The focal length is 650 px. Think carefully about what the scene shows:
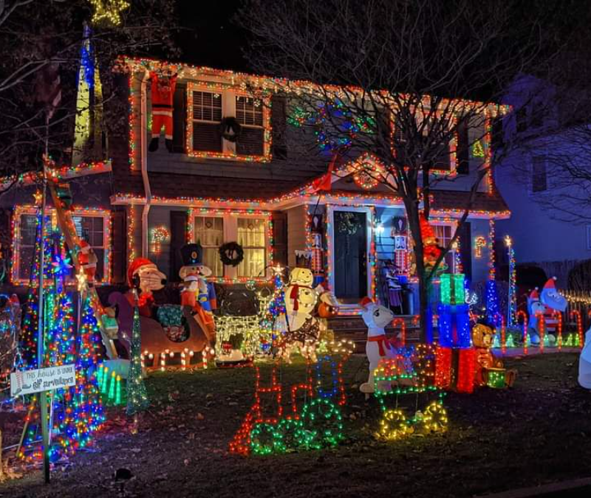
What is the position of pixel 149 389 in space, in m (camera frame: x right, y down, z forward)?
(-2.32, 2.23, 10.30)

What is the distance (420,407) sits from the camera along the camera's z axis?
8695mm

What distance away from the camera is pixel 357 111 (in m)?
11.4

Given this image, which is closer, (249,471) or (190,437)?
(249,471)

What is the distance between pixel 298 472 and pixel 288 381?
16.1 feet

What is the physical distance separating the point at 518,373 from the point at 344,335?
4.86 metres

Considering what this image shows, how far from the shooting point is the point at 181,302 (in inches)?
585

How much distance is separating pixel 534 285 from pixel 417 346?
15313 millimetres

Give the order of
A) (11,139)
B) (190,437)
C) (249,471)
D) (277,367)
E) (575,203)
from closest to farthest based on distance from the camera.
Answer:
(249,471), (190,437), (11,139), (277,367), (575,203)

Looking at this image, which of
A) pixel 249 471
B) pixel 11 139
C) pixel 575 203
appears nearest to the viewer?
pixel 249 471

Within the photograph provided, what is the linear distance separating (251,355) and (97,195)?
5.97m

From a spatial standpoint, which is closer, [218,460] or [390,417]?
[218,460]

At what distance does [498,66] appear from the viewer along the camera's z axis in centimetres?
1209

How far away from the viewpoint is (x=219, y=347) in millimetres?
12867

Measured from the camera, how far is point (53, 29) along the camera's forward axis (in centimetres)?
934

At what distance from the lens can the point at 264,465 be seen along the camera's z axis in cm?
615

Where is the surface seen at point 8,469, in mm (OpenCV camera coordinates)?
(-2715, 2090, 6129)

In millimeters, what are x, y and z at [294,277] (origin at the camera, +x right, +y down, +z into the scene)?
(-24, 607, 14008)

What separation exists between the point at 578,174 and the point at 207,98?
9.77 m

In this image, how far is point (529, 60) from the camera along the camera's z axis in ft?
38.5

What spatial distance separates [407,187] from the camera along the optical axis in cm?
1068

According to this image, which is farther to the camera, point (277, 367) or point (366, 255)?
point (366, 255)

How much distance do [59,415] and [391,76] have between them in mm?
7666
